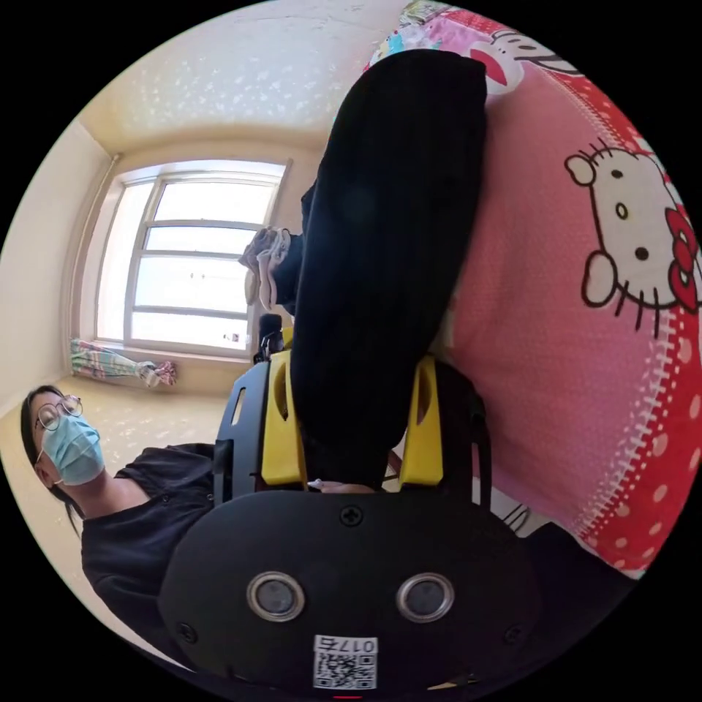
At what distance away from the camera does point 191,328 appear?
133.9 centimetres

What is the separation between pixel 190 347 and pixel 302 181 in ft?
5.005

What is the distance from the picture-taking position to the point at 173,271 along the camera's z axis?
3.881 ft

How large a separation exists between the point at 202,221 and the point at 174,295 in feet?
2.068

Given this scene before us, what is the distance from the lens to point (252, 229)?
1307 millimetres

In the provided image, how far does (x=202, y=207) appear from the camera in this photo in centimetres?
112.0

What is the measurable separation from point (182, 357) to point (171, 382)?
202mm

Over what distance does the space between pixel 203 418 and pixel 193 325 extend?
2.486 ft

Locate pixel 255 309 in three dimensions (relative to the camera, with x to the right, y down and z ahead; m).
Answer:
(-0.709, -0.368, 1.417)

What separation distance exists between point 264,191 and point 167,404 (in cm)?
177.8

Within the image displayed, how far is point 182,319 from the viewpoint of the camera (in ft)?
4.252

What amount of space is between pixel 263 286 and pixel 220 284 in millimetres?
1105

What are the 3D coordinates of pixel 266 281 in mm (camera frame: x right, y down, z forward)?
(-264, -243, 591)

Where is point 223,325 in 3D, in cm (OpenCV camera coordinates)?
(-99.6, -26.7, 142.4)

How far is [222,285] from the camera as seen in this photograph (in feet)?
4.455

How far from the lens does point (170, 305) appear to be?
123.6 centimetres

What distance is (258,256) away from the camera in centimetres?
55.0

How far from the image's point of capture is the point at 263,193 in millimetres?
1264
